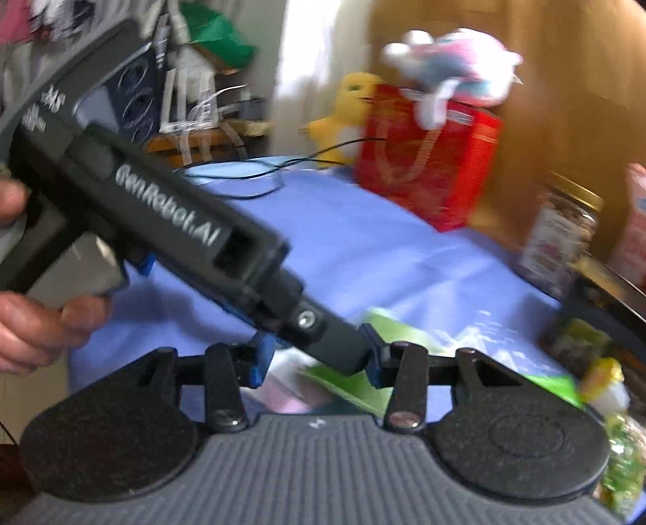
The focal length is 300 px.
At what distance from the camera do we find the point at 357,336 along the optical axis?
0.387 ft

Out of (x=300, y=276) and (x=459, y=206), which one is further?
(x=459, y=206)

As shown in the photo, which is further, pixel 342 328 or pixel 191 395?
pixel 191 395

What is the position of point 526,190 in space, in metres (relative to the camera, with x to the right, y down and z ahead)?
(0.348, -0.111, 0.394)

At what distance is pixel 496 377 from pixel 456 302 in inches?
8.23

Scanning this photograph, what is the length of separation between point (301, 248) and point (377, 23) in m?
0.594

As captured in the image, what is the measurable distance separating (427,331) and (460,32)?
44.2 centimetres

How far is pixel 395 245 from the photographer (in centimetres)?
34.2

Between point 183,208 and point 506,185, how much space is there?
0.512 metres

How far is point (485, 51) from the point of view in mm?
295

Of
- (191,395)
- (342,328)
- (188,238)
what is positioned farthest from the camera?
(191,395)

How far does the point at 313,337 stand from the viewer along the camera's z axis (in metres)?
0.111

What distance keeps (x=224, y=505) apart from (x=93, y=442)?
0.031 meters

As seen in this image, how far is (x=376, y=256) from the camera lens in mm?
313

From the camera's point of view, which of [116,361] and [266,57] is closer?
[116,361]

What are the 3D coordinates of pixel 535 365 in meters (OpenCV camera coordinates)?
(0.189, 0.092, 0.194)

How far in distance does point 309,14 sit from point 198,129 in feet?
1.380

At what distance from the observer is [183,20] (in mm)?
525

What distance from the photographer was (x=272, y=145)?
0.730 metres

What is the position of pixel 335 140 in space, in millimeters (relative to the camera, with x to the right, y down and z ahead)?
(40, -226, 546)

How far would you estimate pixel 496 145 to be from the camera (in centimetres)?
42.1

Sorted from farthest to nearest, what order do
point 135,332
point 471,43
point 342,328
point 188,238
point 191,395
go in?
point 471,43 → point 135,332 → point 191,395 → point 342,328 → point 188,238

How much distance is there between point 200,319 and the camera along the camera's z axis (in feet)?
0.667
